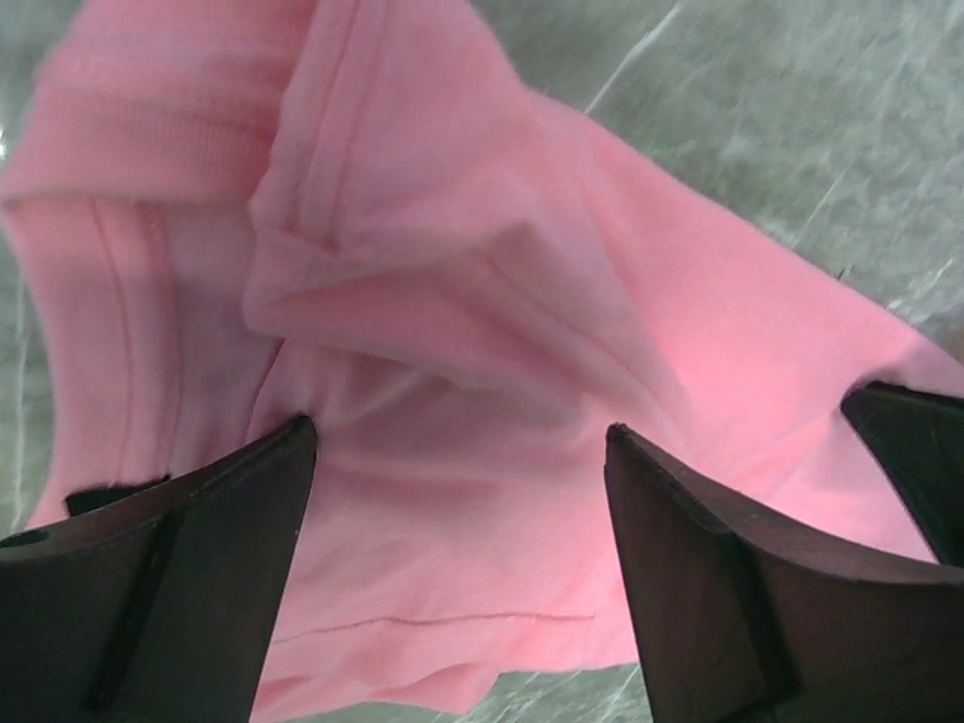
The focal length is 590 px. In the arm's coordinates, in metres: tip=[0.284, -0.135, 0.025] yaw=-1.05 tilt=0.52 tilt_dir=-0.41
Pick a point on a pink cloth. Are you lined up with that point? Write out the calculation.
Pink cloth: pixel (279, 210)
Where the gripper would land: (434, 401)
Error right in the image: about -0.032 m
Error up in the image: about 0.057 m
Image right, in the arm's axes = (cos(yaw), sin(yaw)) = (cos(-1.05), sin(-1.05)) = (0.498, -0.867)
Image up, in the arm's axes = (-sin(yaw), cos(yaw)) = (0.867, 0.498)
Move = error right * image right + error up * image up = -0.032 * (0.498, -0.867) + 0.057 * (0.867, 0.498) = (0.033, 0.056) m
Goal = tip + move = (0.284, -0.135) + (0.033, 0.056) = (0.317, -0.079) m
Distance to move = sqrt(0.033^2 + 0.056^2) = 0.065 m
Lined up (within 0.02 m)? 0.065 >= 0.02, so no
